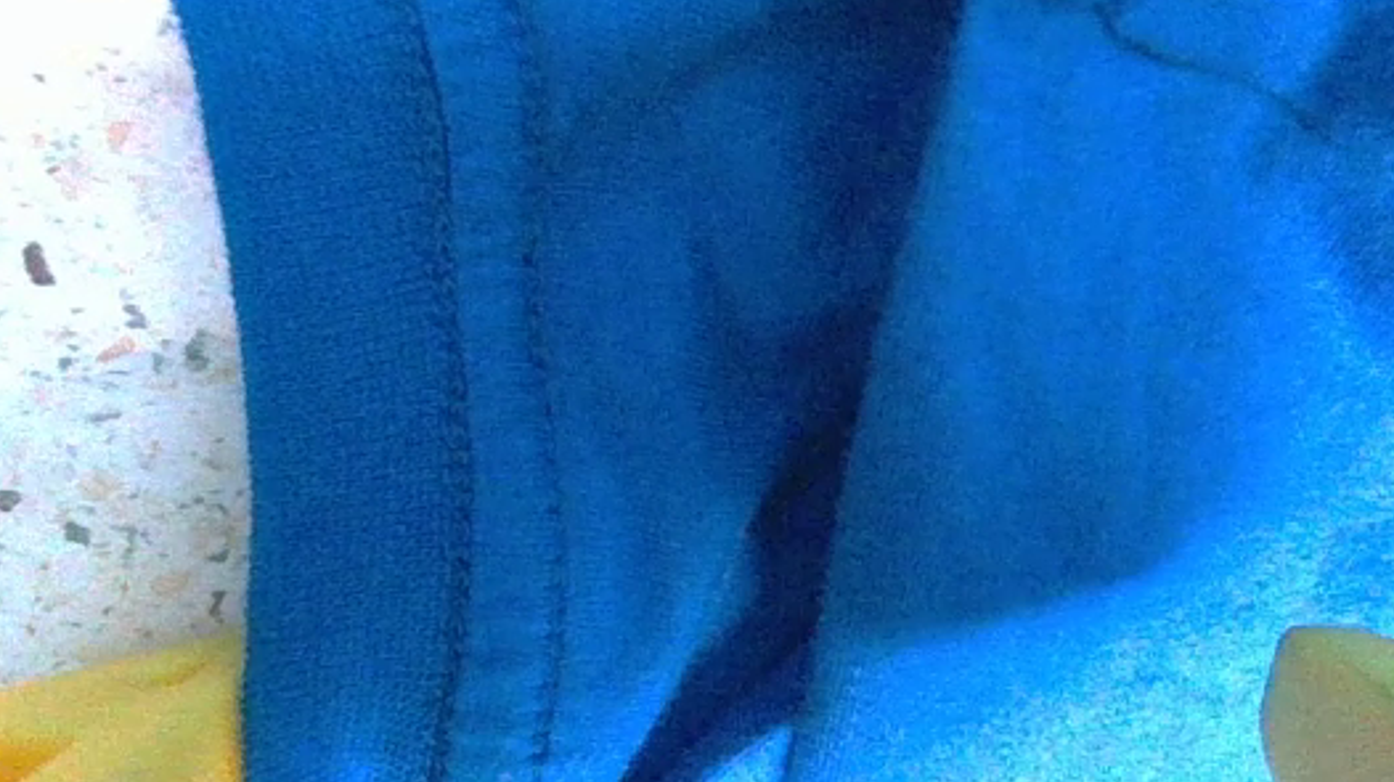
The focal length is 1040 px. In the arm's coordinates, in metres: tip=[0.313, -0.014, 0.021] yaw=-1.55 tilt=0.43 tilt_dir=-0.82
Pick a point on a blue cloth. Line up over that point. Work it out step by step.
Blue cloth: pixel (873, 160)
Spot straight below the gripper: (792, 663)
Error right in the picture ~ 0.008 m
Error up in the picture ~ 0.046 m
Picture right, in the arm's axes = (cos(yaw), sin(yaw)) = (cos(-1.55), sin(-1.55)) = (0.021, -1.000)
Picture up, in the arm's axes = (-sin(yaw), cos(yaw)) = (1.000, 0.021)
Move = error right * picture right + error up * picture up = 0.008 * (0.021, -1.000) + 0.046 * (1.000, 0.021) = (0.046, -0.007) m
Target = tip + move = (0.313, -0.014) + (0.046, -0.007) = (0.359, -0.021) m
Distance to move = sqrt(0.046**2 + (-0.007)**2) = 0.047 m
Lined up before moving (within 0.02 m)? 0.047 >= 0.02, so no
